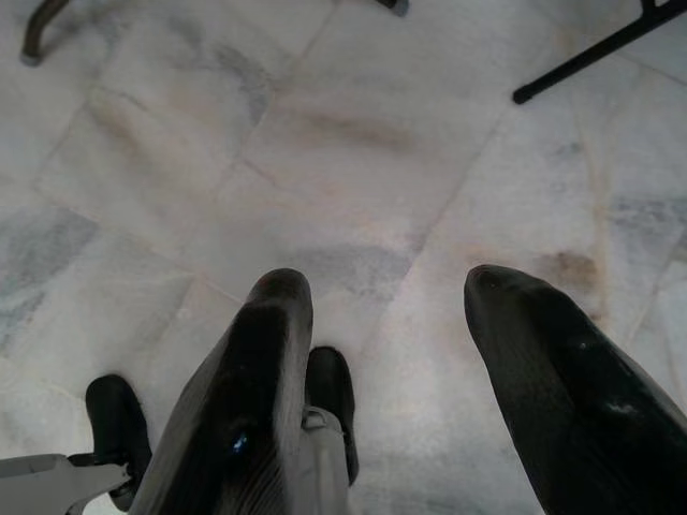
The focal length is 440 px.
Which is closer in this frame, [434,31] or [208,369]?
[208,369]

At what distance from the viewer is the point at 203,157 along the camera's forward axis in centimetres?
68.1

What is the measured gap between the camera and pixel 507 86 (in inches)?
26.47

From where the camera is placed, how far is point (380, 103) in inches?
26.61

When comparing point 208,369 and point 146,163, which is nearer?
point 208,369

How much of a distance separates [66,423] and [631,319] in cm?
86.0

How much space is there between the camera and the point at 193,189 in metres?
0.676

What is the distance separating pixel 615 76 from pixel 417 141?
1.086 feet

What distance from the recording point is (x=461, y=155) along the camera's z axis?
0.663 meters

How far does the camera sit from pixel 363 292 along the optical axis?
646mm

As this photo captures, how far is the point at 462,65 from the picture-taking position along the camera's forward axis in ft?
2.225

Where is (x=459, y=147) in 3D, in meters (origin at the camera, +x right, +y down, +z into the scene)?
(0.183, -0.164, 0.664)

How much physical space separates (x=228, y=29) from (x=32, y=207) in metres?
0.427

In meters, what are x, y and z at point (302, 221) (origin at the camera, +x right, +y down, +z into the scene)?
(-0.061, -0.049, 0.662)

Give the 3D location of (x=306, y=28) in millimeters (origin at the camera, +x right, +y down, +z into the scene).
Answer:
(-58, -367, 696)

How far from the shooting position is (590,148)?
66.0 cm

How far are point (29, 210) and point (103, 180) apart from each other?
0.129 metres

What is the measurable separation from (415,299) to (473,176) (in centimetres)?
21.0

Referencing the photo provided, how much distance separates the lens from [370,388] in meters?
0.630

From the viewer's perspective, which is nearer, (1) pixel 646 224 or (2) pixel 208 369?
(2) pixel 208 369

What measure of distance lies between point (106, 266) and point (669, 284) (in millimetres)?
859
